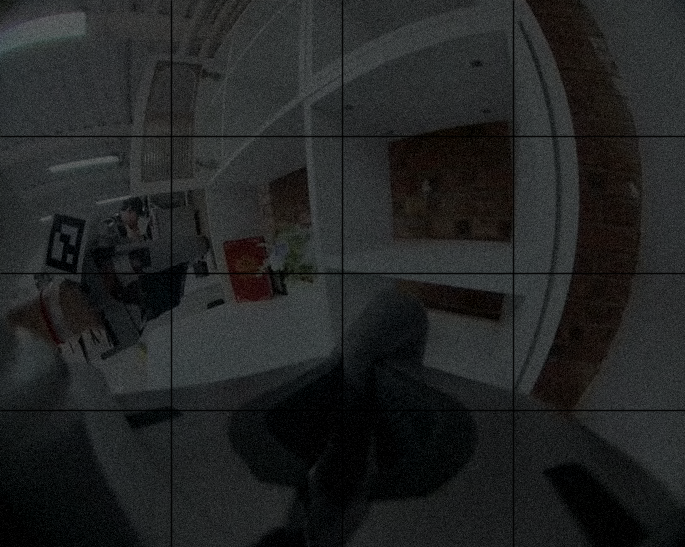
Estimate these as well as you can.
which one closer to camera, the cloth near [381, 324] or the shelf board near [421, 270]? cloth
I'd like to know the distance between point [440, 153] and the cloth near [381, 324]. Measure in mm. 464
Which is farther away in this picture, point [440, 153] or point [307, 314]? point [307, 314]
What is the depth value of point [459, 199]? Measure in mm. 379
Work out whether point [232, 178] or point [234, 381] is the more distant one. point [232, 178]
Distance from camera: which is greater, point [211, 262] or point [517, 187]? point [211, 262]
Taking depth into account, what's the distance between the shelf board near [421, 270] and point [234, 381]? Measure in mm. 179
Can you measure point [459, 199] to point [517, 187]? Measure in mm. 198
